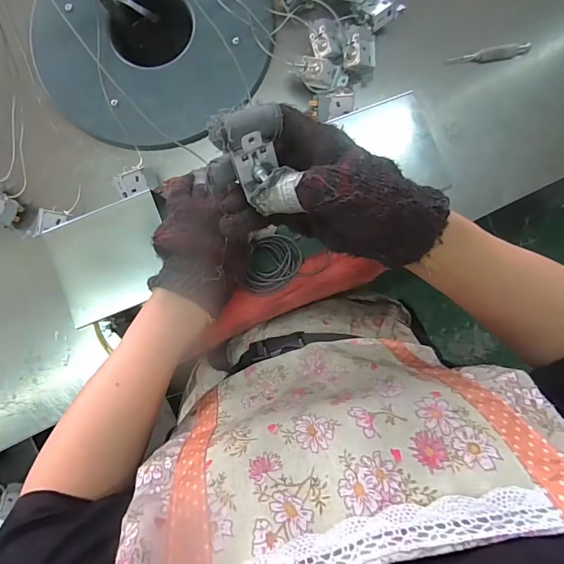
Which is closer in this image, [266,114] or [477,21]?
[266,114]

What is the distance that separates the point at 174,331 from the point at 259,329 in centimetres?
11.3

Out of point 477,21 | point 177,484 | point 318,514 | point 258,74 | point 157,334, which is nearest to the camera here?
point 318,514

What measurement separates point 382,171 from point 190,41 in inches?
14.21

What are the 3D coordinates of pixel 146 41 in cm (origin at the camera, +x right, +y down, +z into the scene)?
(-19.7, -34.8, 50.3)

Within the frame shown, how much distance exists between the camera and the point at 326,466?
0.780 feet

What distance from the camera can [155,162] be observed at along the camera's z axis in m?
0.476

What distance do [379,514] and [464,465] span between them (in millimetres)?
52

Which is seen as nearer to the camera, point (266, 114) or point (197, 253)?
point (266, 114)

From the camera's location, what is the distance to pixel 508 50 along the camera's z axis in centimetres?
47.2

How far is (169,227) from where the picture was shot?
348 mm

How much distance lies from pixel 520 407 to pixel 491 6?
588 mm

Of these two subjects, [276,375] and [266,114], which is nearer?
[266,114]

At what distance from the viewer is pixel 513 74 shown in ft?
1.837

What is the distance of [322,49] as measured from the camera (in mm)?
440

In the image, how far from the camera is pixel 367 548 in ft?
0.666

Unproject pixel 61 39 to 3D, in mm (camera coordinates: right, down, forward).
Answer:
(-294, -322, 451)

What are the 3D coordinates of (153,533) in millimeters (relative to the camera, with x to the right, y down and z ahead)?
(-71, 132, 219)

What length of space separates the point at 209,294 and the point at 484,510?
23.1 cm

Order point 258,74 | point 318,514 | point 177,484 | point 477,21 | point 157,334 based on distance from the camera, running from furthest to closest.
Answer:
1. point 477,21
2. point 258,74
3. point 157,334
4. point 177,484
5. point 318,514

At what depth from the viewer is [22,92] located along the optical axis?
0.424 metres

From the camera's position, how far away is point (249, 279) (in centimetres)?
47.6
